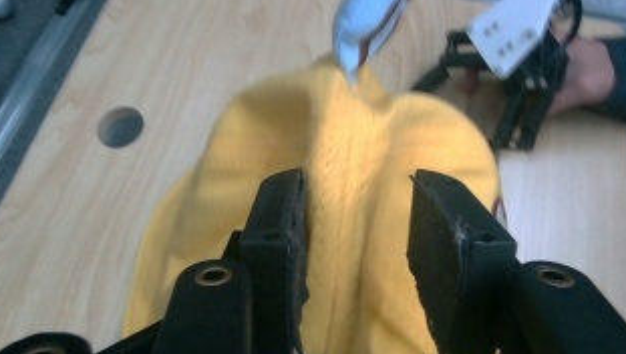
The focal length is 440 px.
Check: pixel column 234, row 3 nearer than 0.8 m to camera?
Yes.

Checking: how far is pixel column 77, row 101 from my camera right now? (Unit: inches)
Roughly 19.0 in.

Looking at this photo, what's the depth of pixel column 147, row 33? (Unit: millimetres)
Roughly 516 mm.

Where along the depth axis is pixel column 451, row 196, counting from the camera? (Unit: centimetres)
Roughly 9.0 cm.

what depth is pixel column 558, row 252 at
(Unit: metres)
Roughly 0.393 m.

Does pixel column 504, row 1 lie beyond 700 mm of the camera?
No.

